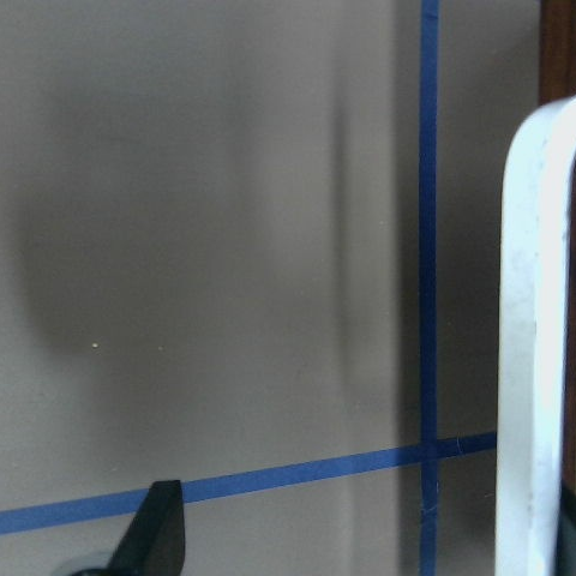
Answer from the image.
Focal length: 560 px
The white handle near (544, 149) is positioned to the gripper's right.
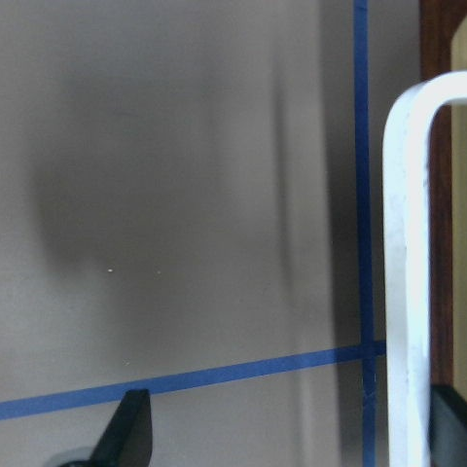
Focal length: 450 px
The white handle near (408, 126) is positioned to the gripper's right.
